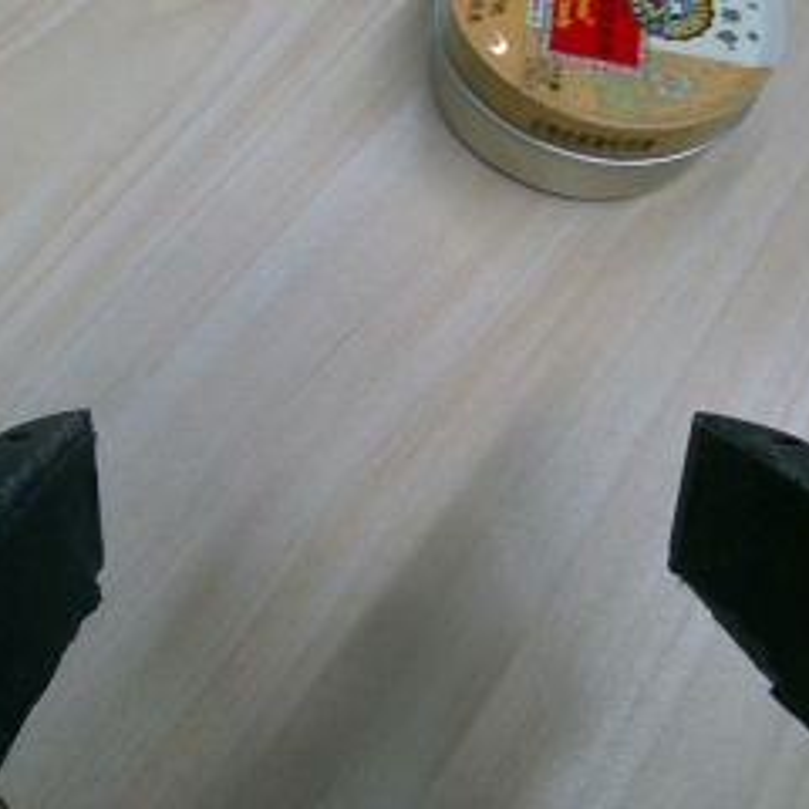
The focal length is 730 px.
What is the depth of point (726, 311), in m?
0.15
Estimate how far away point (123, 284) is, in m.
0.15
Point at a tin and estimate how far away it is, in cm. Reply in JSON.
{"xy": [605, 79], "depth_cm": 14.2}
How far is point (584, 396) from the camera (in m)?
0.14
